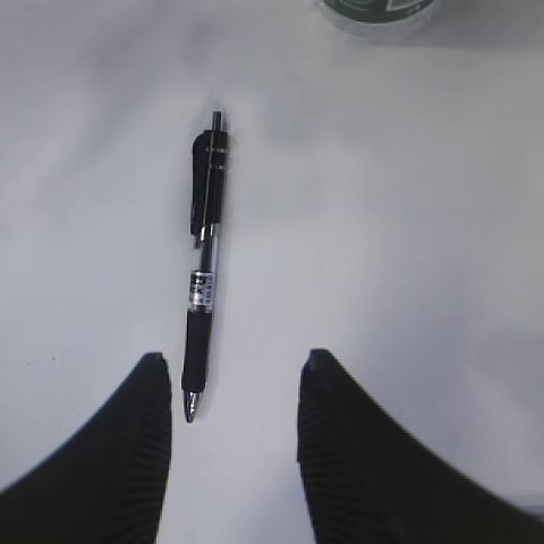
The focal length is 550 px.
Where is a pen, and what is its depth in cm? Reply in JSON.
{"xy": [212, 144], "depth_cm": 25.7}
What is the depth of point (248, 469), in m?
0.273
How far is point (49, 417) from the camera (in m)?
0.291
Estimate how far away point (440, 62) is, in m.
0.246
